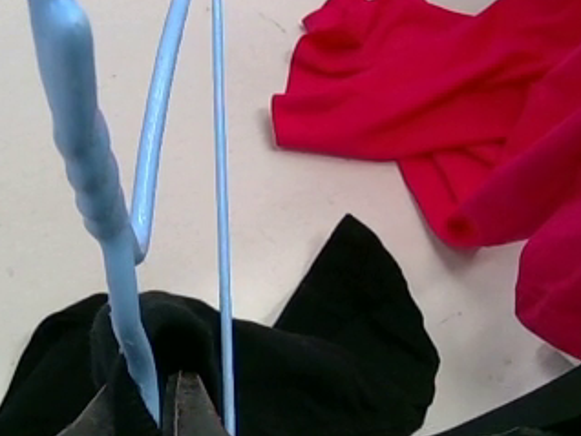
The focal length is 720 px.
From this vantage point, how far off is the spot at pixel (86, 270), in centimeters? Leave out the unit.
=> 51.5
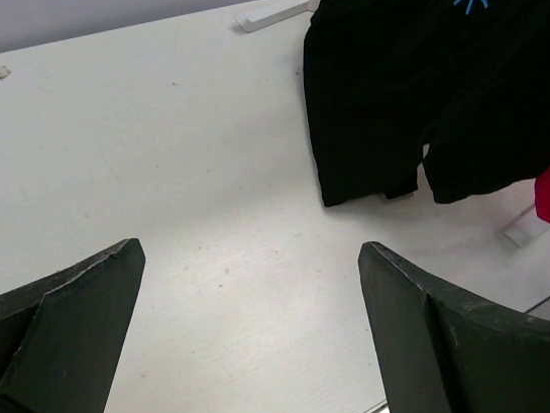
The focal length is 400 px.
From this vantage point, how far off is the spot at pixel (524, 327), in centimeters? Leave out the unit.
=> 6.9
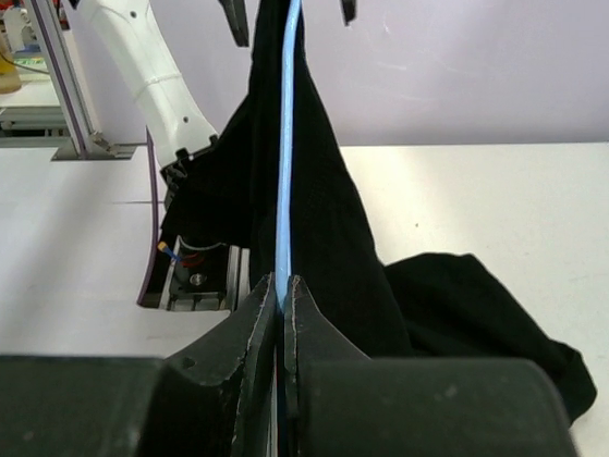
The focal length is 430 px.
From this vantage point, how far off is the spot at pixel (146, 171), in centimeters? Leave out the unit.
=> 75.2
